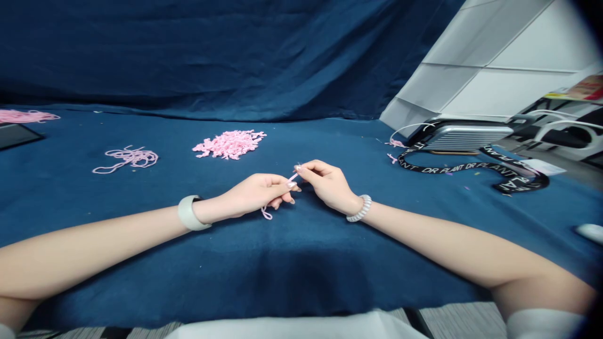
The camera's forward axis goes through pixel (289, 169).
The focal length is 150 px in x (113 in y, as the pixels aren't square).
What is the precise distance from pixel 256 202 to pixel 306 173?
95mm

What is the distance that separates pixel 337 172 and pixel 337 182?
21 millimetres

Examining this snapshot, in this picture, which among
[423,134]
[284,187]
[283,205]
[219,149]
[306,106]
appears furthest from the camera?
[306,106]

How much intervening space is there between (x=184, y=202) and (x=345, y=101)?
0.671m

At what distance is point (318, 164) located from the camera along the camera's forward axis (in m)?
0.245

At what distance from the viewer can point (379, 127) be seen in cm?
61.4

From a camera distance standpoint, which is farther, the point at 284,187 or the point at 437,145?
the point at 437,145

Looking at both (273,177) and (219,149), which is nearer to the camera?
(273,177)

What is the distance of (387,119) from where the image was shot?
641 millimetres

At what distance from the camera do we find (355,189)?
31.3 cm

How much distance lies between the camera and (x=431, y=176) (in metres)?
0.369

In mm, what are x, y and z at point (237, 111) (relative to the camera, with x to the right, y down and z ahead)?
(-193, -288, 555)

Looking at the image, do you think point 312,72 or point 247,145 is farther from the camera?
point 312,72

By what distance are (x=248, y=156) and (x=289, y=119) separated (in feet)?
1.039

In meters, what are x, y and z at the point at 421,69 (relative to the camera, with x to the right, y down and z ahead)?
(0.409, -0.412, 0.460)

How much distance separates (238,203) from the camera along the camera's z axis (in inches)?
7.50

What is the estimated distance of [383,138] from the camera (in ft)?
1.709

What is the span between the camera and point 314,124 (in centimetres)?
59.6

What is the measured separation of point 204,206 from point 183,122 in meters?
0.541

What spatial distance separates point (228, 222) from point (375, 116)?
2.450ft

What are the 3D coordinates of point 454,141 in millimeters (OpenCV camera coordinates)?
(456, -102, 410)

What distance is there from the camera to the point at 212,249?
201mm

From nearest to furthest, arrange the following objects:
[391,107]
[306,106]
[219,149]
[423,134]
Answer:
[219,149] → [423,134] → [306,106] → [391,107]
